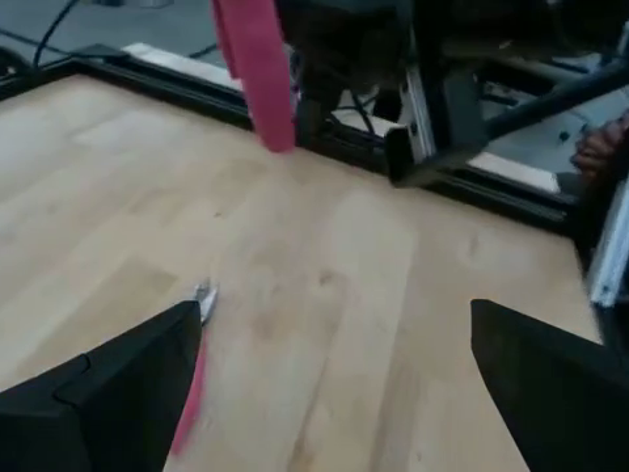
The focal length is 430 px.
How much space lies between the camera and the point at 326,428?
283 mm

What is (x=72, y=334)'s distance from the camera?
29.3cm

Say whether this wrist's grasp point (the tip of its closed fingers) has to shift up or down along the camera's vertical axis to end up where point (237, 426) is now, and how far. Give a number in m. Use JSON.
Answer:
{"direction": "down", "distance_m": 0.103}

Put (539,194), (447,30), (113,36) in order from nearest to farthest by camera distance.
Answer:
(447,30) < (539,194) < (113,36)

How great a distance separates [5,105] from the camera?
50.3 cm

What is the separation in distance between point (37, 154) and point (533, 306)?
1.775ft

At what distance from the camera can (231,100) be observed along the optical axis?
1.991 feet

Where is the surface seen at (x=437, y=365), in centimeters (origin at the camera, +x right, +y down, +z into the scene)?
(9.8, 10.4, 34.4)

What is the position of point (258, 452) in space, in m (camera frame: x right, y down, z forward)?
(-0.035, 0.135, 0.260)

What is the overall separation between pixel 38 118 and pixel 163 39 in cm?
321.8

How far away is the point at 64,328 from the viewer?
295 mm

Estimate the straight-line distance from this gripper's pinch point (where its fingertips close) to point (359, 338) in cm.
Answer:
24.8

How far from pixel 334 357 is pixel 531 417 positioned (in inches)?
9.90

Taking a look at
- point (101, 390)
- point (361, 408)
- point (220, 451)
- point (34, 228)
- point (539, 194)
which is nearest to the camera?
point (101, 390)

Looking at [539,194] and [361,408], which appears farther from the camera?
[539,194]

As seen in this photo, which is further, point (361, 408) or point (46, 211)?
point (46, 211)

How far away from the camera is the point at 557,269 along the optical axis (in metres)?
0.483

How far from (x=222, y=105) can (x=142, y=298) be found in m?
0.344

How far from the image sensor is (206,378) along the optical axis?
0.291 metres

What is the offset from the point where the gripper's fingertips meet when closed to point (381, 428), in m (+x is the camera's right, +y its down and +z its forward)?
(0.042, 0.112, 0.182)

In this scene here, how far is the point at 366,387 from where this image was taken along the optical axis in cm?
31.4

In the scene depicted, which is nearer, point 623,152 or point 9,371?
point 9,371

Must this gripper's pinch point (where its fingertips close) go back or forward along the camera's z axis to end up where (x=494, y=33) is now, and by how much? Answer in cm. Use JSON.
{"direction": "forward", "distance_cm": 9.2}

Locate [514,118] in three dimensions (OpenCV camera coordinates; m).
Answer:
(0.214, -0.126, 0.465)

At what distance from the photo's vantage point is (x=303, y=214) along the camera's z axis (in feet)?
1.515

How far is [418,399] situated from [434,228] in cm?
22.6

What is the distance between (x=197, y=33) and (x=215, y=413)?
3.839 m
